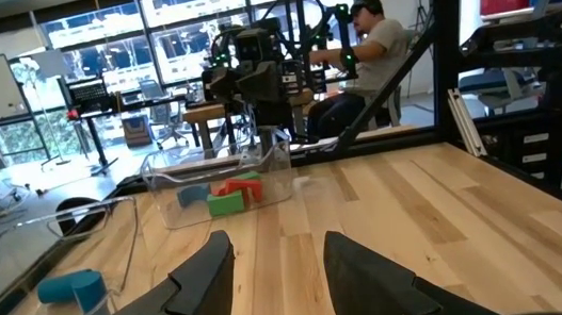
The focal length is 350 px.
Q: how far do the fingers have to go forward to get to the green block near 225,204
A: about 384 mm
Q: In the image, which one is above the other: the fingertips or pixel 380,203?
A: pixel 380,203
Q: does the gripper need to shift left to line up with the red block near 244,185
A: yep
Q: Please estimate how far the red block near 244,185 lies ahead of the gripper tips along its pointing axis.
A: about 387 mm
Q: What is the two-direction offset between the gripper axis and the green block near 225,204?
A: left: 43 mm / down: 141 mm
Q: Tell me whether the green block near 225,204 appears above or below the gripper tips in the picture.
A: above
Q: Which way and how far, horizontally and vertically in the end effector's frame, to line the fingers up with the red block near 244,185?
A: left: 14 mm / down: 112 mm
